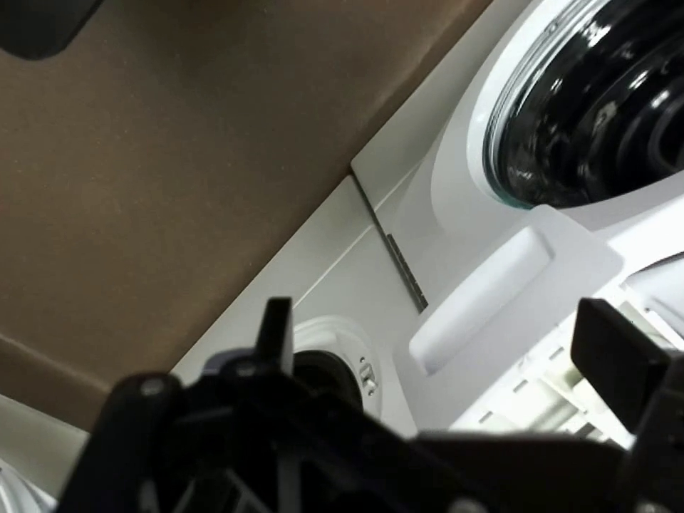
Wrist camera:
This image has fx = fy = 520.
1. Answer this for the image: the spot at (11, 469) closer to the camera than the spot at (645, 290)? (Y/N)
N
2. Answer this for the image: the spot at (625, 370) closer to the camera than the spot at (132, 204)? (Y/N)
Y
3. Answer this for the image: the spot at (337, 355) closer to the camera than the spot at (13, 179)? (Y/N)
Y
4. what depth is the spot at (141, 86) at
roughly 90.1 cm
